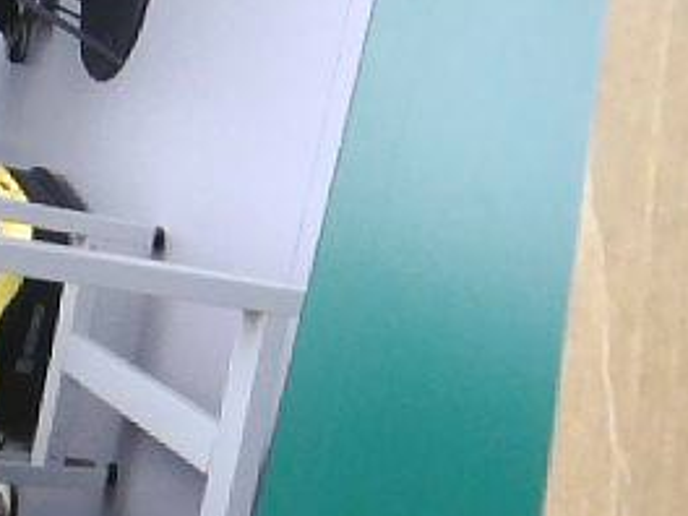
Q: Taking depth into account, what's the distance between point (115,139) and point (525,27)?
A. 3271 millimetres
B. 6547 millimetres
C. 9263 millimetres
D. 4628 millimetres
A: A.
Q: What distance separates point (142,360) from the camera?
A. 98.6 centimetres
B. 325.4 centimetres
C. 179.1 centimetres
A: B.
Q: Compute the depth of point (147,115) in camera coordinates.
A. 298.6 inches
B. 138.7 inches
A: B.
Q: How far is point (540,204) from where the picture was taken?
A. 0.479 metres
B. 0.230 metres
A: A.
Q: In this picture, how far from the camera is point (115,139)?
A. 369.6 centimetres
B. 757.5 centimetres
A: A.
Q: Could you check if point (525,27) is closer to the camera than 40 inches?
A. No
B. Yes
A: B.
